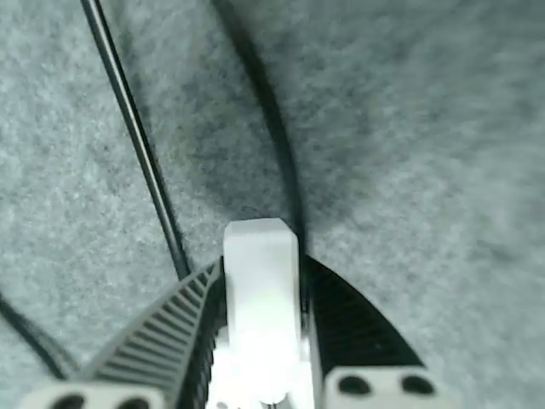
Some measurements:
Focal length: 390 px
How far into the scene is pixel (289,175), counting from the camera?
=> Roughly 12.4 cm.
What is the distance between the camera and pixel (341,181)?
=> Roughly 12.3 cm.
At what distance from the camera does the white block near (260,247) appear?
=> Roughly 10.8 cm.
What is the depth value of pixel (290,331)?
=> Roughly 11.5 cm.
